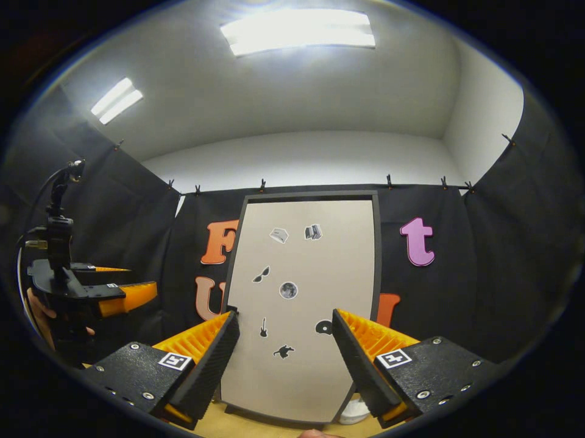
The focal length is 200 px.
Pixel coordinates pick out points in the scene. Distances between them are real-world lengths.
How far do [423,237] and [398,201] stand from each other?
0.932 ft

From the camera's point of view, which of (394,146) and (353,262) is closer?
(353,262)

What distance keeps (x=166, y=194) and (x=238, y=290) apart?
133.4cm

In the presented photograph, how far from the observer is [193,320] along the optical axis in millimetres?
989

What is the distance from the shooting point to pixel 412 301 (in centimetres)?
77.3

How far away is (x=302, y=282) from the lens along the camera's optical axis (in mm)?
453

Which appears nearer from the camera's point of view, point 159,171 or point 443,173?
point 443,173

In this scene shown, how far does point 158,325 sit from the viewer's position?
0.945m

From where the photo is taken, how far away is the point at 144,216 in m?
1.139

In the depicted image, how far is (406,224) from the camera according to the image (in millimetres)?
968

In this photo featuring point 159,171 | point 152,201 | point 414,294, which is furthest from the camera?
point 159,171

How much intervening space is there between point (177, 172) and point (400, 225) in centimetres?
226.3

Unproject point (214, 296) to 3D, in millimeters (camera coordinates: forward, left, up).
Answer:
(1037, 474, -536)

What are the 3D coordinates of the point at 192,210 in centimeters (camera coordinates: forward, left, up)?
(135.5, 75.8, 8.1)

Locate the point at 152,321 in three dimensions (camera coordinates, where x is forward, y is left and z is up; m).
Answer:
(0.925, 0.979, -0.815)

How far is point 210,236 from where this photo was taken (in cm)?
122.0

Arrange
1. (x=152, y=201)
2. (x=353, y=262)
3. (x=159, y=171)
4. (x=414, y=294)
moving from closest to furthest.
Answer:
(x=353, y=262) < (x=414, y=294) < (x=152, y=201) < (x=159, y=171)

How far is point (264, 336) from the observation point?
0.400m

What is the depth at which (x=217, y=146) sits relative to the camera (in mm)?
2010

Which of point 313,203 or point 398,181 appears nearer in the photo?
point 313,203

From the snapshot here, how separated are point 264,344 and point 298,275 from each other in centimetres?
22.3

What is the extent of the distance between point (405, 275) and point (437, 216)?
0.447m

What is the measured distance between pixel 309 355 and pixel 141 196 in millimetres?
1500
